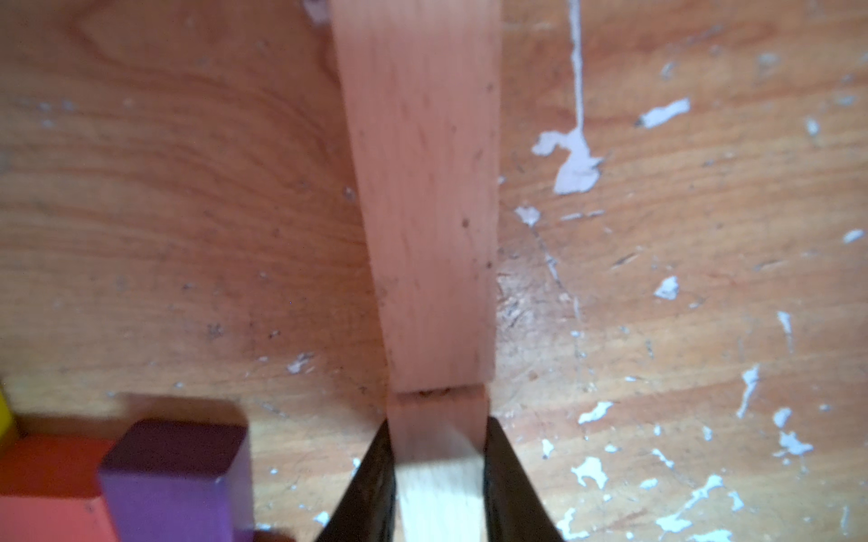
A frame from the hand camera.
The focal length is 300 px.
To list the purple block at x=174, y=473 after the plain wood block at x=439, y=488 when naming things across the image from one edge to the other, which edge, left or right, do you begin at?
right

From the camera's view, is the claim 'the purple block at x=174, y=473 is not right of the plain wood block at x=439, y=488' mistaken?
no

